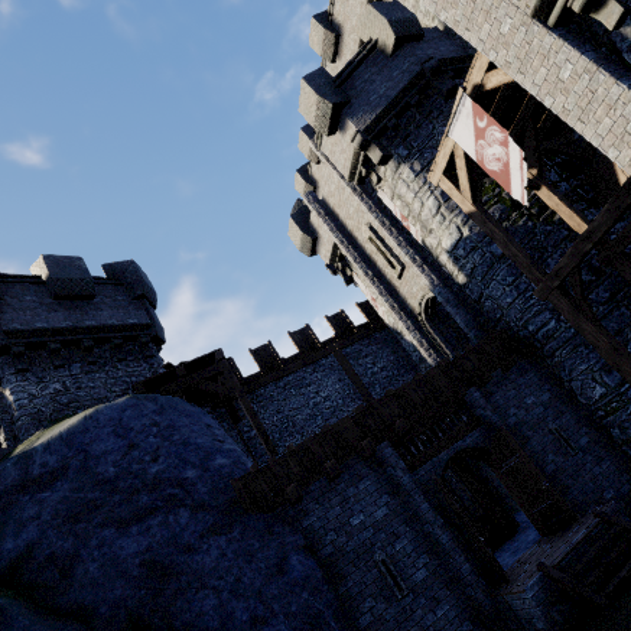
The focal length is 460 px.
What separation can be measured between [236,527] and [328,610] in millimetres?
2433

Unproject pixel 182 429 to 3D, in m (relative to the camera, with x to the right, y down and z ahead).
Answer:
(-3.25, 2.87, 11.94)

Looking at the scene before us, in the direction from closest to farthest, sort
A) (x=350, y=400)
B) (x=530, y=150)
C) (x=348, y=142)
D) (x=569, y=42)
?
(x=569, y=42) → (x=530, y=150) → (x=348, y=142) → (x=350, y=400)

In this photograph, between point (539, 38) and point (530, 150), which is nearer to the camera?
point (539, 38)

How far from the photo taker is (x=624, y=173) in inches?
486

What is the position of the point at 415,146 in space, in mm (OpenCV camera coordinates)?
(3529, -5846, 15823)

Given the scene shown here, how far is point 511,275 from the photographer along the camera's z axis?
13516 mm

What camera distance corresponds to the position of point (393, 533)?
10.2m

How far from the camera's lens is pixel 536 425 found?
1210cm

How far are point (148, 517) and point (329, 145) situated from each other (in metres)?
14.5

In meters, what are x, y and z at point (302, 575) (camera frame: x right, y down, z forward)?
(-0.21, 5.12, 9.08)

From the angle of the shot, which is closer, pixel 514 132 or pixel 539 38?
pixel 539 38

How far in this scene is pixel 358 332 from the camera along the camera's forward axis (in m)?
21.4

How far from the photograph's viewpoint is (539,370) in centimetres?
1313

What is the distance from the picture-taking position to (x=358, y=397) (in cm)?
1971

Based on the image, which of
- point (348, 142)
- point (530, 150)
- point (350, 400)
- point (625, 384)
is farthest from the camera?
point (350, 400)

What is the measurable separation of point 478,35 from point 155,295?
52.1ft

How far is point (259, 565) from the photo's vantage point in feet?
29.6

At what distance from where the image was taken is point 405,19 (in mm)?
16002

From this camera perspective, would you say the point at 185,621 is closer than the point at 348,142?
Yes

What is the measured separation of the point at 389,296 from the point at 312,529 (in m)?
10.8

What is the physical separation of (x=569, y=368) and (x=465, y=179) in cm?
615

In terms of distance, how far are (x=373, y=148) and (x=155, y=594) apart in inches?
563
